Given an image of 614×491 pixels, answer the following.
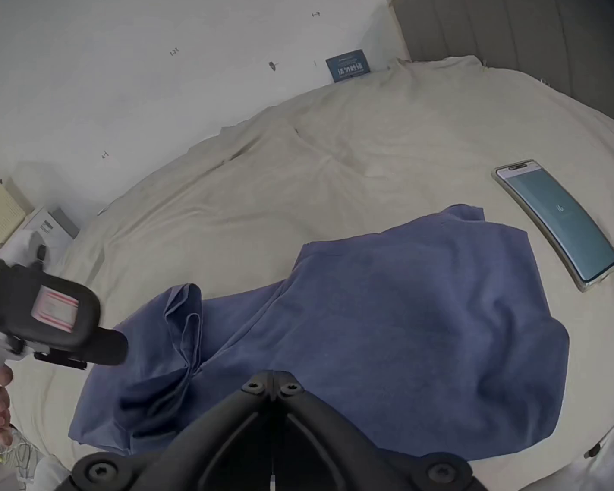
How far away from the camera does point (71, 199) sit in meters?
1.065

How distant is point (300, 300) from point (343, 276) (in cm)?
3.4

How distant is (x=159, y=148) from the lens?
1016 mm

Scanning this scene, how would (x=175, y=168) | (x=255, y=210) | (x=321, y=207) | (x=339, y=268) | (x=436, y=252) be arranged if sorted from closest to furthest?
(x=436, y=252), (x=339, y=268), (x=321, y=207), (x=255, y=210), (x=175, y=168)

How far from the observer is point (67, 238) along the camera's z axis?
106.3cm

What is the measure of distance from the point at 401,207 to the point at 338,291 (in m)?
0.136

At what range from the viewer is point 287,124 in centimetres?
54.2

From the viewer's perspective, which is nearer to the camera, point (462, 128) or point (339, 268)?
point (339, 268)

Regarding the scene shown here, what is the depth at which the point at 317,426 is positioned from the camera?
2.39 inches

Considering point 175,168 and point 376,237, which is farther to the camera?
point 175,168

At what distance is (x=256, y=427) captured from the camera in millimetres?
65

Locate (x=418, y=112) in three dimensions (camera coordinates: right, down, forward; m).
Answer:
(0.202, -0.233, 0.370)

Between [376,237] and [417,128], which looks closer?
[376,237]

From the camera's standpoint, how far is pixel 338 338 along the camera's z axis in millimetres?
140

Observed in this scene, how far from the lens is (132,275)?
0.350 m

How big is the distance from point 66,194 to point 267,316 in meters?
1.773

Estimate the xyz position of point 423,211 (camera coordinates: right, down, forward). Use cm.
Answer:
(11.8, -3.6, 23.2)

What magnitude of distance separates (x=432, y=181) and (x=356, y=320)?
0.197m

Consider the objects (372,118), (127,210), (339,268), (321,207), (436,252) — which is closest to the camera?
(436,252)

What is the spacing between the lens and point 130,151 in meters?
0.989

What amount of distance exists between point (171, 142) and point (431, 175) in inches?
46.05

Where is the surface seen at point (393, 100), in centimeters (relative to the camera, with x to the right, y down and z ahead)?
(18.7, -30.1, 44.2)

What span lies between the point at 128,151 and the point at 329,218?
126.5 centimetres
